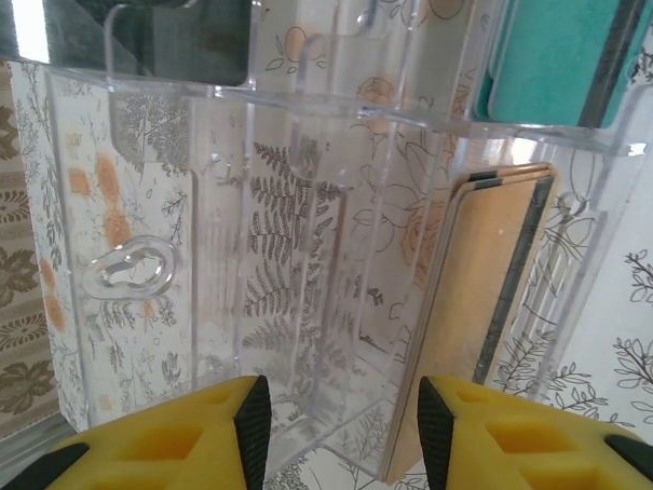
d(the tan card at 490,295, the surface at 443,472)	5.0 cm.
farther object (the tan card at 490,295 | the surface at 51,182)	The surface at 51,182.
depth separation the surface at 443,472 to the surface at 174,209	16.5 cm.
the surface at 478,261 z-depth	9.9 cm.
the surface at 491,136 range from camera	8.3 cm.
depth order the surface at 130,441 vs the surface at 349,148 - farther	The surface at 349,148.
